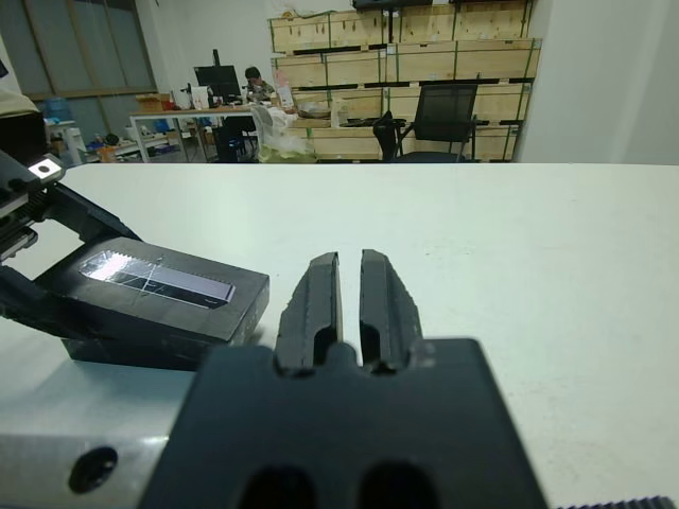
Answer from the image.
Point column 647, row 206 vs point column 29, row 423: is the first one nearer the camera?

no

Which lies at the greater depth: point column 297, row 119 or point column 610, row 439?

That's point column 297, row 119.

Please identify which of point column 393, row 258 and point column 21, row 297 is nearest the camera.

It's point column 21, row 297.

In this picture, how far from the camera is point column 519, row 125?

Looks like 229.5 cm.

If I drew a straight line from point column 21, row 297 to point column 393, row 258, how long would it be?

I get 25.3 cm.

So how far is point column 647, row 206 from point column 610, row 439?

37.6 cm

